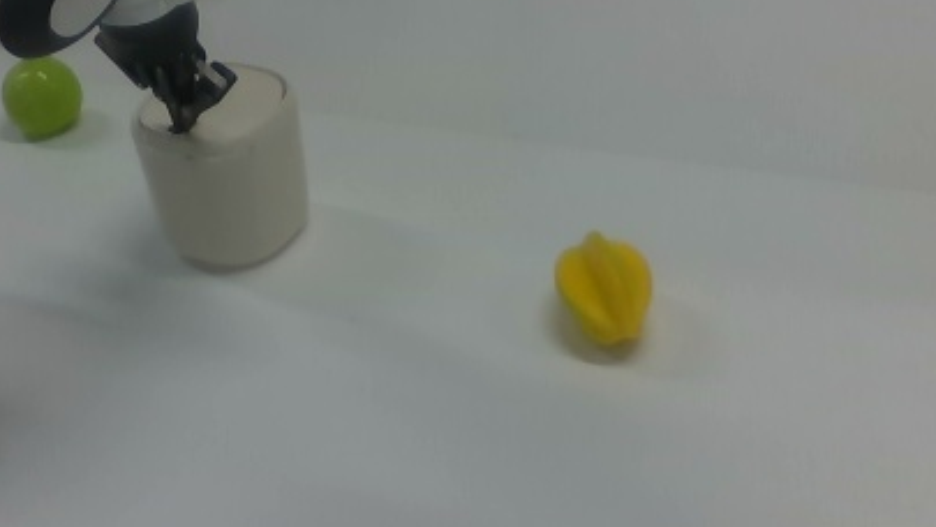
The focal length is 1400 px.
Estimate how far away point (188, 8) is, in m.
1.037
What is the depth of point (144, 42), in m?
1.028
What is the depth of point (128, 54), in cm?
104.2
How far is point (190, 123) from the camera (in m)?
1.159
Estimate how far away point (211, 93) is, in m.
1.075
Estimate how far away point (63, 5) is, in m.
0.878
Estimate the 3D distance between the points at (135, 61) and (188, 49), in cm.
4.1
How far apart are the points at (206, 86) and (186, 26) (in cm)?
6.2
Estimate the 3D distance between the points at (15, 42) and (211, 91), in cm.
22.5
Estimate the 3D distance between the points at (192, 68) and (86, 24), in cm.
17.3
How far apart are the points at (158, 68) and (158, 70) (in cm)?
0.2
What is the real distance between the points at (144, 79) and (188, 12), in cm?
9.7
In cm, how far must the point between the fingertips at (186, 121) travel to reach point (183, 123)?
1.5
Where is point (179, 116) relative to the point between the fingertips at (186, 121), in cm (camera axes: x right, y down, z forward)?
-0.3, -0.3, -2.6
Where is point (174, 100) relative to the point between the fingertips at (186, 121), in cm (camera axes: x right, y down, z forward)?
-0.4, -1.4, -5.3
